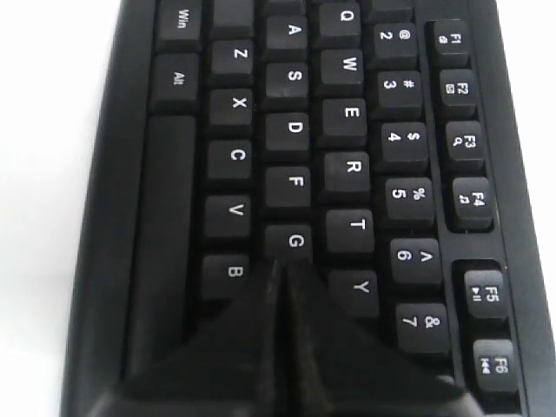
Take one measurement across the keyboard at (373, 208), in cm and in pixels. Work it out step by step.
Actual size ≈ 14.2 cm
Edges: (87, 208), (529, 208)
Size in pixels = 529 - 87 = 442 px
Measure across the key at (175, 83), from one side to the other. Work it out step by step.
Actual size ≈ 1.6 cm
Edges: (153, 83), (198, 83)
Size in pixels = 198 - 153 = 45 px
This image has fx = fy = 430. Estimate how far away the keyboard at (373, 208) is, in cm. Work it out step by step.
Depth = focal length × actual size / size in pixels = 430 × 14.2 / 442 = 13.8 cm
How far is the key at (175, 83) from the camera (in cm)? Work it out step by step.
Depth = focal length × actual size / size in pixels = 430 × 1.6 / 45 = 15.3 cm
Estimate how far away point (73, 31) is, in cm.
17.5
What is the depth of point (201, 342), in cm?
7.2
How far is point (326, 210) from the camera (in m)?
0.134
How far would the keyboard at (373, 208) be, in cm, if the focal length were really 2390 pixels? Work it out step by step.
Depth = focal length × actual size / size in pixels = 2390 × 14.2 / 442 = 76.8 cm
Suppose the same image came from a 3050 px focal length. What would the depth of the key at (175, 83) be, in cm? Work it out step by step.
Depth = focal length × actual size / size in pixels = 3050 × 1.6 / 45 = 108.4 cm
